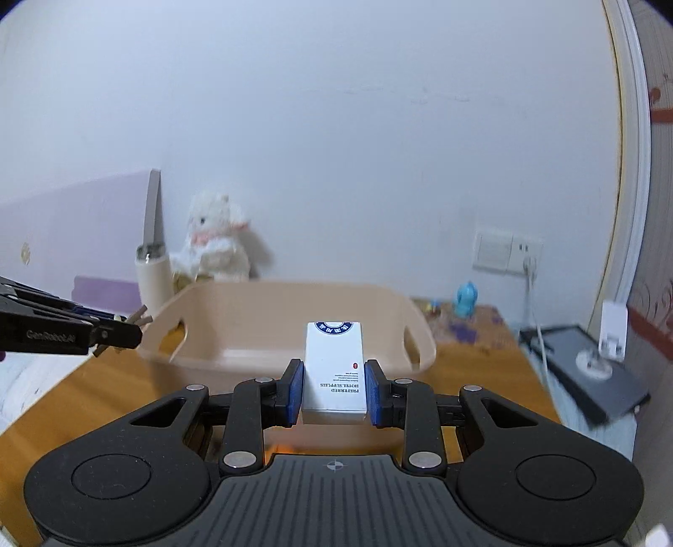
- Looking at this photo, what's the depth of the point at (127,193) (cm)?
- 68 centimetres
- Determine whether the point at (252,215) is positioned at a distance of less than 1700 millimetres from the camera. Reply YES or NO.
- YES
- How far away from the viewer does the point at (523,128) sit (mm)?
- 524 millimetres
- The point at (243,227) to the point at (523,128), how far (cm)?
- 65 centimetres
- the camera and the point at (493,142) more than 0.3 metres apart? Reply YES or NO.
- YES
